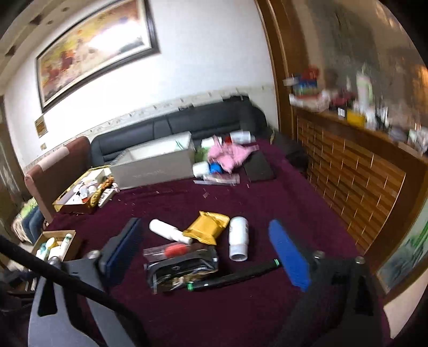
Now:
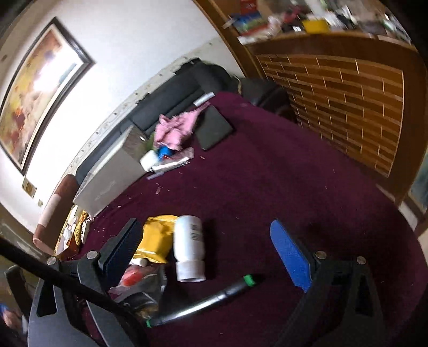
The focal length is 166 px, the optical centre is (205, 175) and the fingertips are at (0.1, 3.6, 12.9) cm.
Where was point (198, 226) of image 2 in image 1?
[248, 227]
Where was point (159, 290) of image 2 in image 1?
[211, 260]
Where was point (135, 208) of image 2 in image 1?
[179, 200]
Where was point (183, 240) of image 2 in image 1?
[240, 231]
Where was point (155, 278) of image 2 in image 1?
[206, 252]
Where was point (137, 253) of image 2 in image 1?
[189, 233]
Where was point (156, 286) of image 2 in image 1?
[209, 257]
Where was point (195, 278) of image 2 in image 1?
[243, 255]
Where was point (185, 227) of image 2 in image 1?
[242, 224]
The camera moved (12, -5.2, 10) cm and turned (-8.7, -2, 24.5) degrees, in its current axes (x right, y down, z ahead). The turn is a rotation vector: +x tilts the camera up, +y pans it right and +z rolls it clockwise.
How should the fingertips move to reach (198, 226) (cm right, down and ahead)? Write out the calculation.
Match in image 1: (248, 227)
Lens distortion: too large to triangulate
Estimated depth ≈ 19.1 cm
Right of the camera ≈ -0.9 cm
Down from the camera ≈ 6.1 cm
Offset = (right, down, depth) - fingertips = (-0.9, 6.1, 19.1) - (0.1, 3.6, 12.9) = (-1.0, 2.5, 6.2) cm
Between the fingers? no
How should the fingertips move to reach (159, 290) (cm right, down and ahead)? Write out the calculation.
Match in image 1: (211, 260)
Lens distortion: too large to triangulate
Estimated depth ≈ 15.3 cm
Right of the camera ≈ -5.4 cm
Down from the camera ≈ 13.4 cm
Offset = (right, down, depth) - fingertips = (-5.4, 13.4, 15.3) - (0.1, 3.6, 12.9) = (-5.5, 9.8, 2.4) cm
Between the fingers? no
